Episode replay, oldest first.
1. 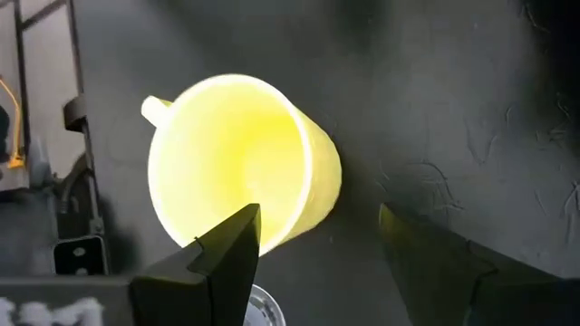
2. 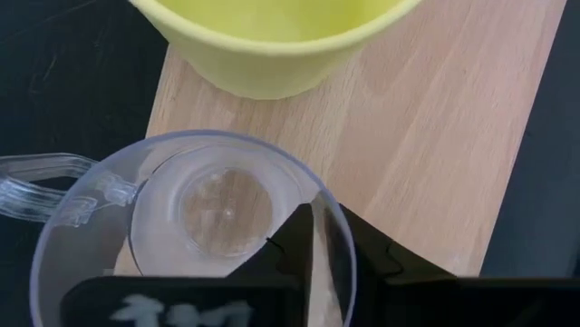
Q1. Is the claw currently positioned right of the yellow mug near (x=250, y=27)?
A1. yes

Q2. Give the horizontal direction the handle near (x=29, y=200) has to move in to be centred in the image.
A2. right

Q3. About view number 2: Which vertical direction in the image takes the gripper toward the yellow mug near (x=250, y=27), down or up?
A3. up

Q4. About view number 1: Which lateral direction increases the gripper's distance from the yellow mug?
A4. right

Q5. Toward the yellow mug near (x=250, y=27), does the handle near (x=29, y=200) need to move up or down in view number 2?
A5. up

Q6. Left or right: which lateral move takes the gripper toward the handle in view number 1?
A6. left

